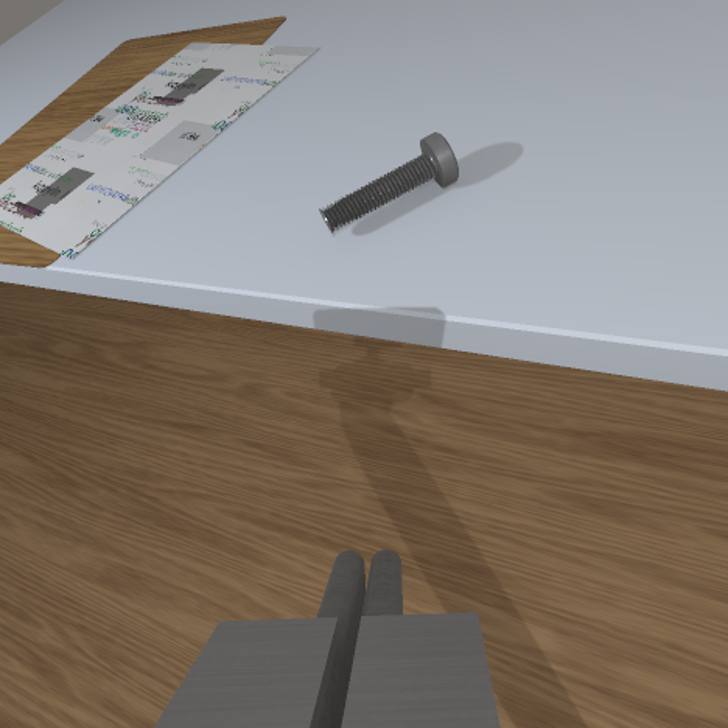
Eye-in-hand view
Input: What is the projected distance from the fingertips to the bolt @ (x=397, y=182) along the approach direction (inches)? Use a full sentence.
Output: Along the tool axis, the bolt @ (x=397, y=182) sits beyond the tool tip by 9.4 in.
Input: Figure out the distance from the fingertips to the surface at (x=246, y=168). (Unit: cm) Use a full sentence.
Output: The straight-line distance between the gripper tips and the surface at (x=246, y=168) is 39.5 cm.
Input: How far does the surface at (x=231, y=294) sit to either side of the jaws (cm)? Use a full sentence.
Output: Compared with the fingertips, the surface at (x=231, y=294) sits off to the side by 10.6 cm left.
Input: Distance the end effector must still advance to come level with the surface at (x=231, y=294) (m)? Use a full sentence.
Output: In the pointing direction, the distance still to close between the jaws and the surface at (x=231, y=294) is 0.249 m.
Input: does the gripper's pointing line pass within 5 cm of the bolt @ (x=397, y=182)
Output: No.
